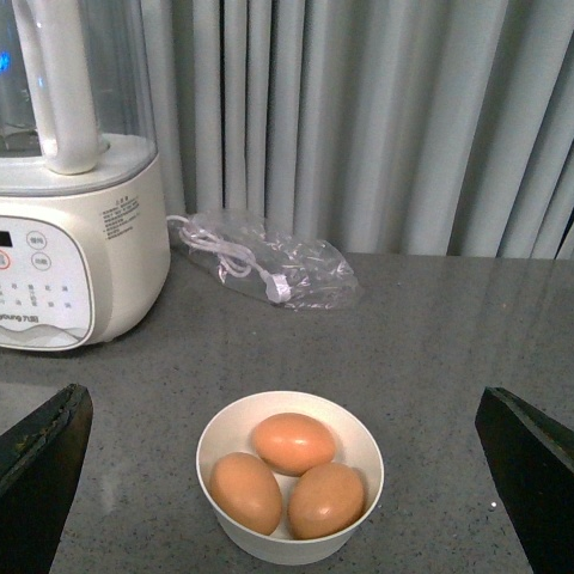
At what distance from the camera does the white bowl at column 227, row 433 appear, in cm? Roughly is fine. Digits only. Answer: 34
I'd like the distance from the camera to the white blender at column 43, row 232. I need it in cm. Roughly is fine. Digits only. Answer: 37
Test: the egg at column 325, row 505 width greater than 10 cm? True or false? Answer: False
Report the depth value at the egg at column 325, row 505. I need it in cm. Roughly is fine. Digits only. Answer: 28
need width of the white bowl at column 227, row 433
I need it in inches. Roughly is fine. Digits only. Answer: 5
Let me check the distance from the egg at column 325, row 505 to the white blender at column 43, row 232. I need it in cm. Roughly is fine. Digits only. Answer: 28
